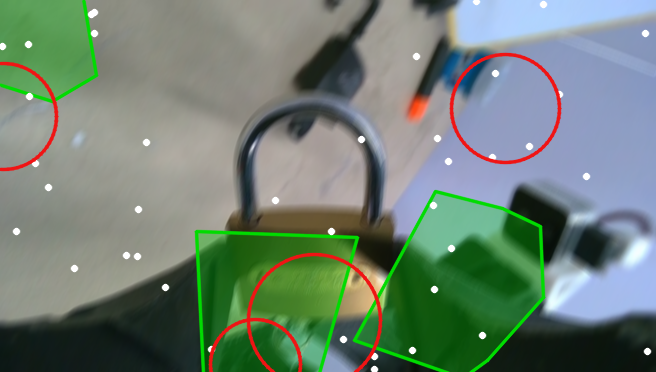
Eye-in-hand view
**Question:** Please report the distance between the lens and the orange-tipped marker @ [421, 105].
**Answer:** 0.446 meters

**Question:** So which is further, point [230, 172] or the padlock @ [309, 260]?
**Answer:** Point [230, 172]

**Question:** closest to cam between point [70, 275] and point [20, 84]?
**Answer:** Point [20, 84]

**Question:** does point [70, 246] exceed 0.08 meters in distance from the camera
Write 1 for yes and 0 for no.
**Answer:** 1

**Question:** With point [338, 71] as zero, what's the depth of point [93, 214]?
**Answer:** -0.056 meters

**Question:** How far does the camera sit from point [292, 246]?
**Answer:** 0.125 meters

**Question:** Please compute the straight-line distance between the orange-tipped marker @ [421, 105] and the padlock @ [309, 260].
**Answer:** 0.371 meters

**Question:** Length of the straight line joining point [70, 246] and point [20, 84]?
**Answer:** 0.095 meters

